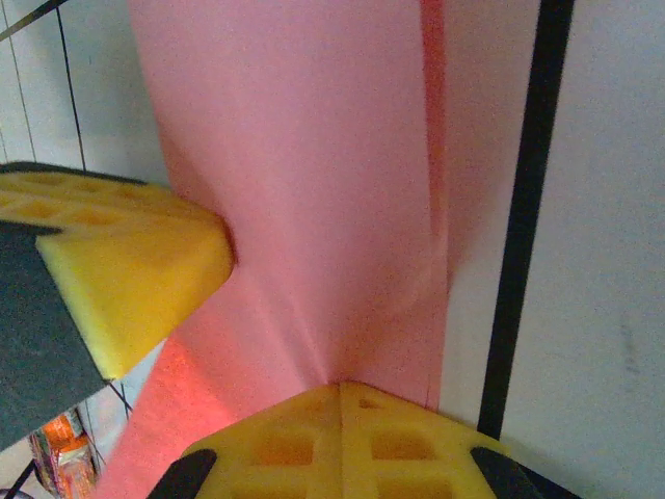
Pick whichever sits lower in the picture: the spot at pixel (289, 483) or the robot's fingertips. the spot at pixel (289, 483)
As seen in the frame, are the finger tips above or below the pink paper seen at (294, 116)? below
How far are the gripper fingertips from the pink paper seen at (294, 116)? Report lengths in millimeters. 63 mm
